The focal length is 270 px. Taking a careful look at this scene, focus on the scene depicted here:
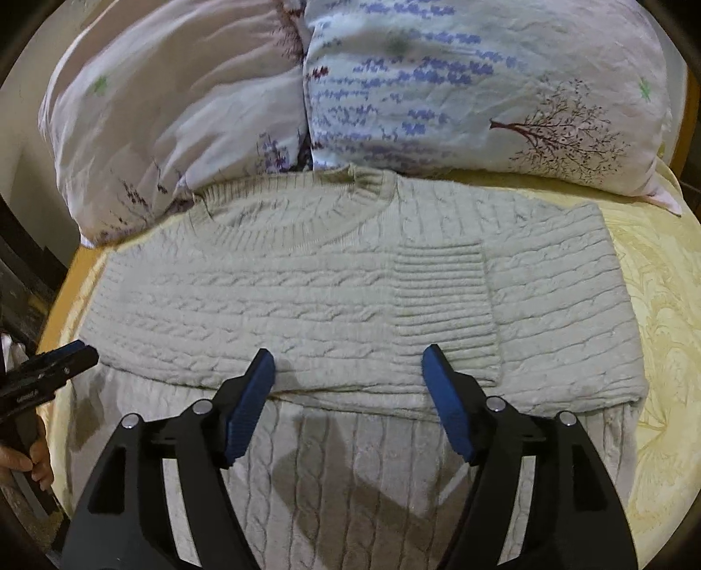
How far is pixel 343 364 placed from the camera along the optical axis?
0.439ft

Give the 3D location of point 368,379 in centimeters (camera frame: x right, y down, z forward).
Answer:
(0.9, 4.5, 12.7)

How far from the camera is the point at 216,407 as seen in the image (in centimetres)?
7.3

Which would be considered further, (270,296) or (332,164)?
(332,164)

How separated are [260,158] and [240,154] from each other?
0.019 metres

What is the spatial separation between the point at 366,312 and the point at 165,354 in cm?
15.0

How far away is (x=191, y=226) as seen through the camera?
236 millimetres

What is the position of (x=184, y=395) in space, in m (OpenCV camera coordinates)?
(-0.107, 0.070, 0.140)

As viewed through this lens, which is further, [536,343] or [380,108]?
[380,108]

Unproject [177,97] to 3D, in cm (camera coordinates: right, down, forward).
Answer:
(-16.2, -17.8, 16.6)

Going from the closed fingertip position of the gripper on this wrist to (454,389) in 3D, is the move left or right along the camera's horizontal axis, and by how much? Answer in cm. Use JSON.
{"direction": "right", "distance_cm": 3.4}

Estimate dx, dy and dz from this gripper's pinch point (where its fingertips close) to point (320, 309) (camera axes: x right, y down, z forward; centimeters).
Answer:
(-1.8, -2.4, 2.6)

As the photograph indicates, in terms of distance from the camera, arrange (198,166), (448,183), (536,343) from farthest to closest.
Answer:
(198,166) → (448,183) → (536,343)

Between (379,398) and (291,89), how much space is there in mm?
243

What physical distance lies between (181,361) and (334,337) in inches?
4.38

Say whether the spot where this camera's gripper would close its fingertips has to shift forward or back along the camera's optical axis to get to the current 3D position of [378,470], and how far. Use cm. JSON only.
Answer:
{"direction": "back", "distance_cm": 2.8}

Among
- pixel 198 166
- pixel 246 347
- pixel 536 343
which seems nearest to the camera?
pixel 536 343

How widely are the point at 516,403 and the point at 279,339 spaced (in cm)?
12.9

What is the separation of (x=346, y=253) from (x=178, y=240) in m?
0.183

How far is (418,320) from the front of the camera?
13.6 cm

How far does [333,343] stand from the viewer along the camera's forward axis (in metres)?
0.142

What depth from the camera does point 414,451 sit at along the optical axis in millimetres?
103

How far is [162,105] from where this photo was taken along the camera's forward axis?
6.54 inches

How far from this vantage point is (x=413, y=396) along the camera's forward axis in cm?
11.7

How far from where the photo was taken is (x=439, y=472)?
9.5 centimetres

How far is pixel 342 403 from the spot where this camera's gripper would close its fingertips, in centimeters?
2.1

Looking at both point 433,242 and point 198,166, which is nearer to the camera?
point 433,242
